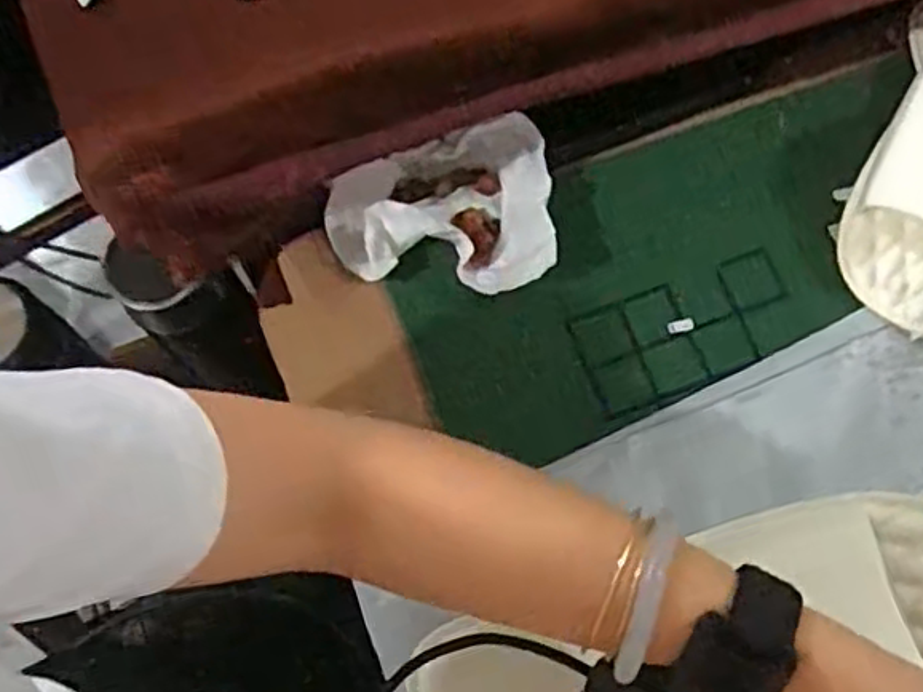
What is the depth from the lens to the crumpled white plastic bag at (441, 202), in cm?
47.6
